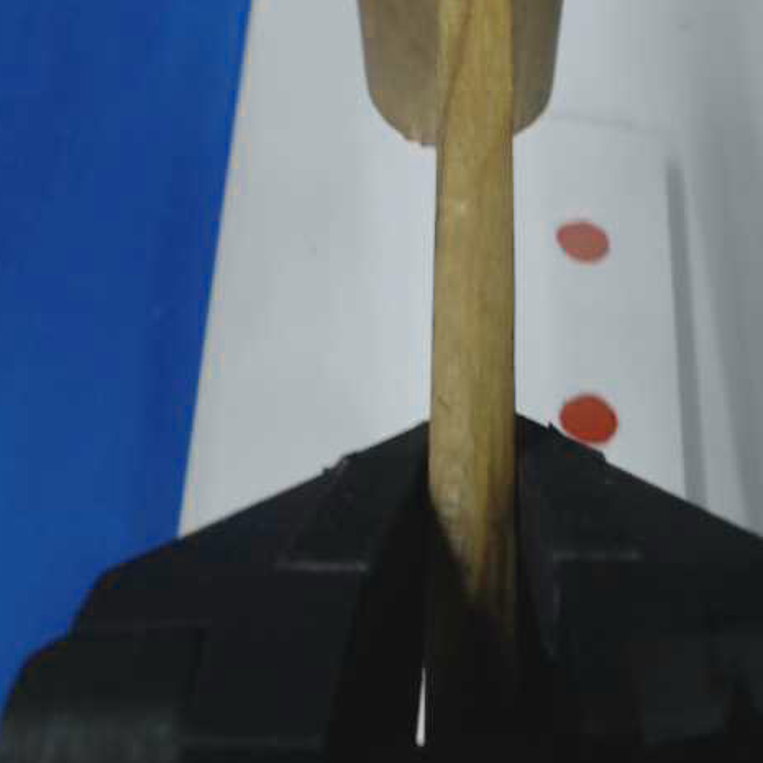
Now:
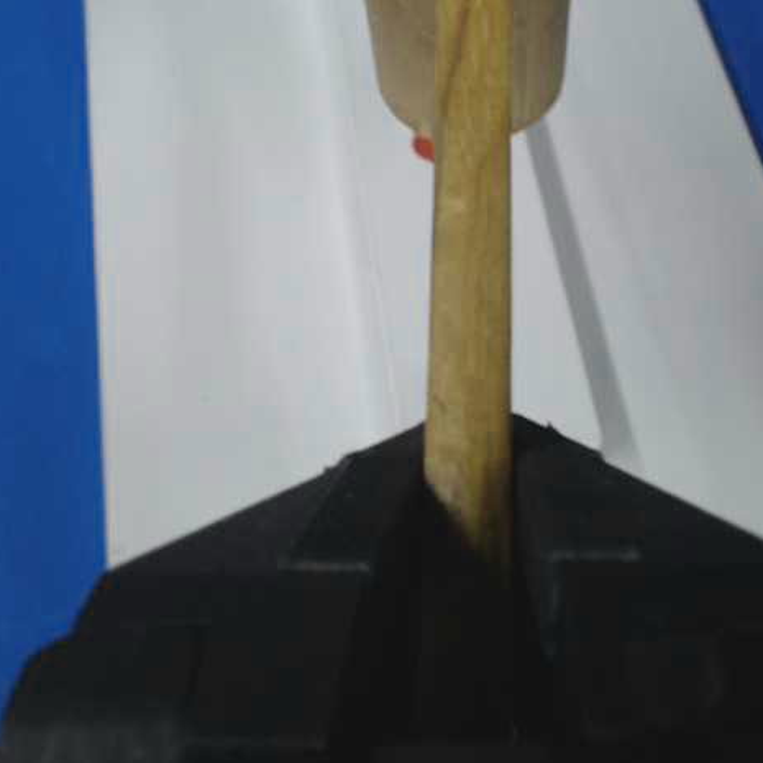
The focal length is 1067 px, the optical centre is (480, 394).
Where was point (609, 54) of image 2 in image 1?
out of view
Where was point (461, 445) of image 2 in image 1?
moved
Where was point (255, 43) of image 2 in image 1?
[405, 233]
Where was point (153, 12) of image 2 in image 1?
[302, 169]
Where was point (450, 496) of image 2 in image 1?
moved
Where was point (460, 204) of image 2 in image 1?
moved
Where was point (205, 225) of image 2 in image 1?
[313, 450]
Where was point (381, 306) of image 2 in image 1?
hidden
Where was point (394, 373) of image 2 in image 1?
hidden
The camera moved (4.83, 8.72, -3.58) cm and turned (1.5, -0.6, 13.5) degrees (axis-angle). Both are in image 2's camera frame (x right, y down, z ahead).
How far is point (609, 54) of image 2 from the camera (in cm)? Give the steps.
Same point in image 1: out of view, so can't triangulate
Depth ≈ 38.2 cm
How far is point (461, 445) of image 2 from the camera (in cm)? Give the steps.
Same point in image 1: it moved, so can't triangulate
Depth ≈ 12.4 cm
